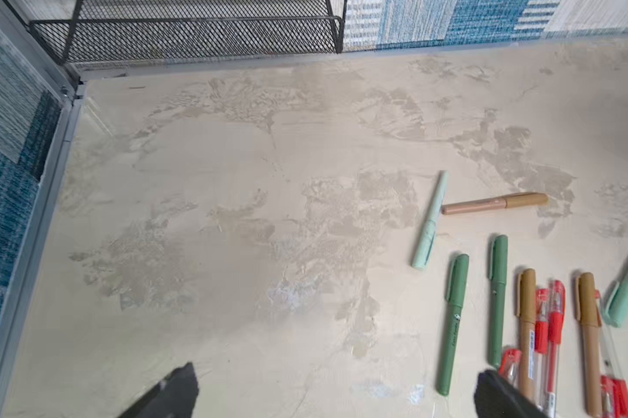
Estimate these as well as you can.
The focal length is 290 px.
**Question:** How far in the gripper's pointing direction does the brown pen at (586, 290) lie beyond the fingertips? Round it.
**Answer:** About 0.19 m.

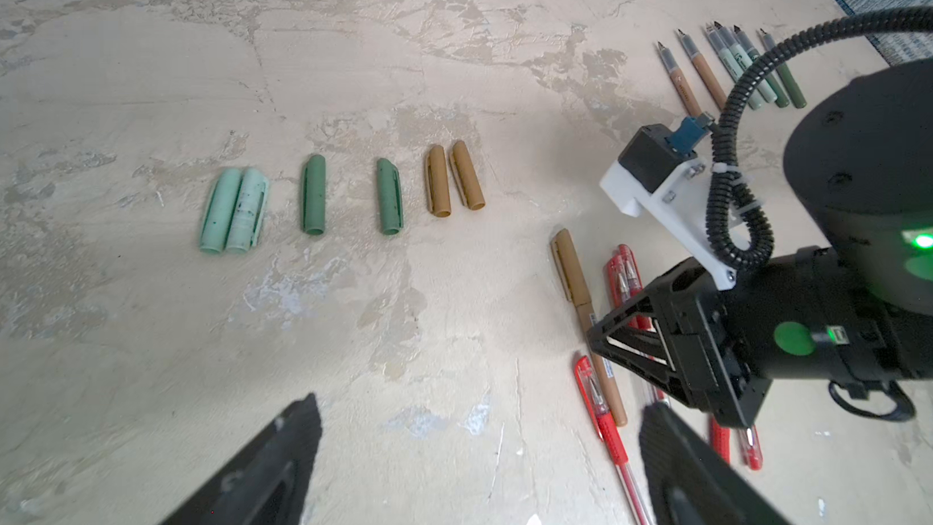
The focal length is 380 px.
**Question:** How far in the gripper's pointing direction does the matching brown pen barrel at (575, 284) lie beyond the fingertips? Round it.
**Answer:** About 0.18 m.

